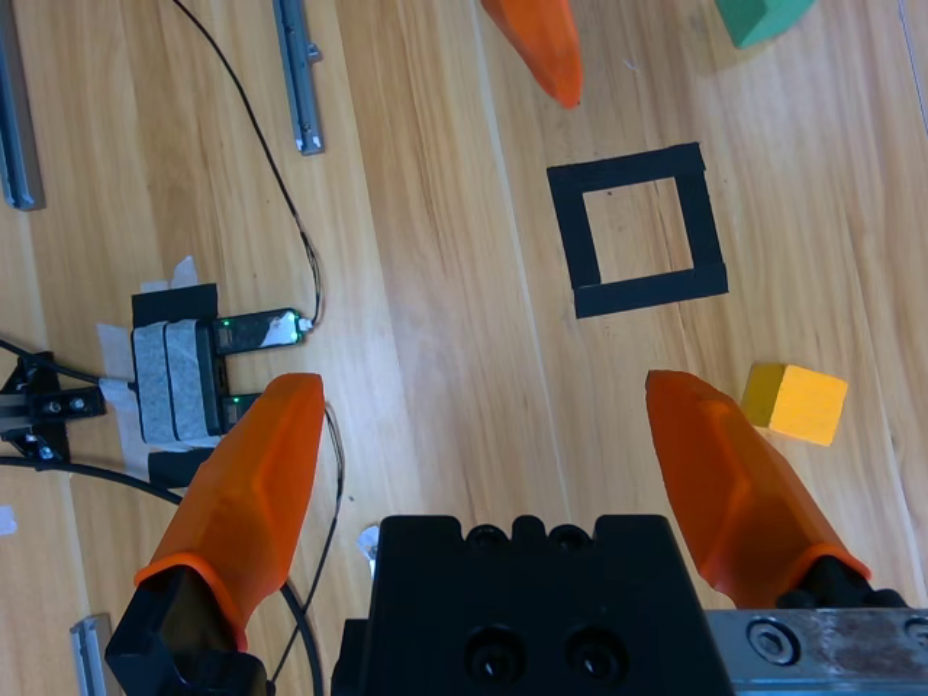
Input: If you covered the half of the photo that doesn't show the small taped circuit board at (219, 341), which half would stay visible, right or left?
Output: left
Input: After spinning the image a half circle, would the small taped circuit board at (219, 341) lie left or right of centre?
Output: right
Input: If you stood beside the camera facing the same way as the lens, which side is the yellow cube at (793, 402) on, left or right?
Output: right
